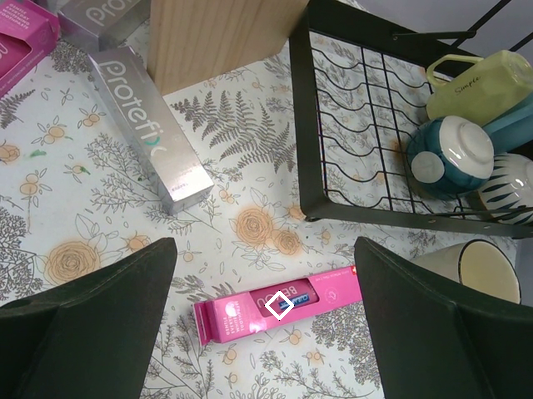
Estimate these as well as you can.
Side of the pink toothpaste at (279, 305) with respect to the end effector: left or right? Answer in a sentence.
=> To line up with the pink toothpaste at (279, 305), the gripper must shift right.
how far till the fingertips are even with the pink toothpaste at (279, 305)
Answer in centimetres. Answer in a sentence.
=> The approach depth from the fingertips to the pink toothpaste at (279, 305) is about 4.1 cm.
